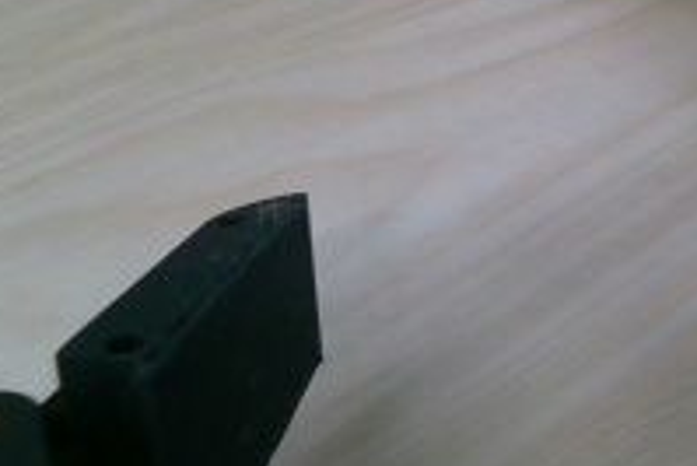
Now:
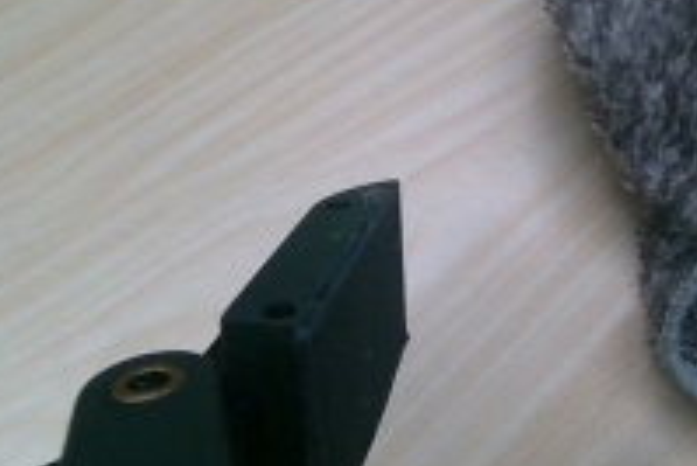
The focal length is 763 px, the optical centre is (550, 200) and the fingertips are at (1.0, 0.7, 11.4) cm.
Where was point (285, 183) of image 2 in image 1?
[294, 58]
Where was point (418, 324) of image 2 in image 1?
[420, 279]
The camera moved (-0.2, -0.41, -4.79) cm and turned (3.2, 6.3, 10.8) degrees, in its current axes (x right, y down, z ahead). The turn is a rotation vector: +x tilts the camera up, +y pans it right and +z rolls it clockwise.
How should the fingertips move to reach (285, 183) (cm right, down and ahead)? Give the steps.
Match in image 1: (294, 58)
Lens distortion: small
With the camera's turn undone = (294, 58) rotated by (-3.2, -6.3, -10.8) degrees = (180, 156)
Shift in x = 180 - 285 = -105 px
Pixels from centre = 180 - 550 = -370 px
Depth = (focal length × move right - pixels from centre × move ahead) / shift = (763 × (-0.2) - (-370) × (-4.79)) / (-105) = (-152.6 - 1772.3) / (-105) = -1924.9 / (-105) = 18.3 cm
Right of the camera = (x - centre x) × depth / focal length = (285 - 550) × 18.3 / 763 = -6.4 cm
Down from the camera = (y - centre y) × depth / focal length = (183 - 200) × 18.3 / 763 = -0.4 cm
From the fingertips = (right, down, depth) - fingertips = (-6.4, -0.4, 18.3) - (1.0, 0.7, 11.4) = (-7.4, -1.1, 6.9) cm
If I closed now, would that point be between the fingertips? no
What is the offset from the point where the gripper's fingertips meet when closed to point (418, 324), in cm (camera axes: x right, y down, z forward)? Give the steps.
Match in image 1: (420, 279)
Lens distortion: small
With the camera's turn undone = (420, 279) rotated by (-3.2, -6.3, -10.8) degrees = (353, 356)
Shift in x = 353 - 418 = -65 px
Pixels from centre = 353 - 550 = -197 px
Depth = (focal length × move right - pixels from centre × move ahead) / shift = (763 × (-0.2) - (-197) × (-4.79)) / (-65) = (-152.6 - 943.63) / (-65) = -1096.23 / (-65) = 16.9 cm
Right of the camera = (x - centre x) × depth / focal length = (418 - 550) × 16.9 / 763 = -2.9 cm
Down from the camera = (y - centre y) × depth / focal length = (324 - 200) × 16.9 / 763 = 2.7 cm
From the fingertips = (right, down, depth) - fingertips = (-2.9, 2.7, 16.9) - (1.0, 0.7, 11.4) = (-3.9, 2.0, 5.5) cm
If I closed now, would that point be between the fingertips? no
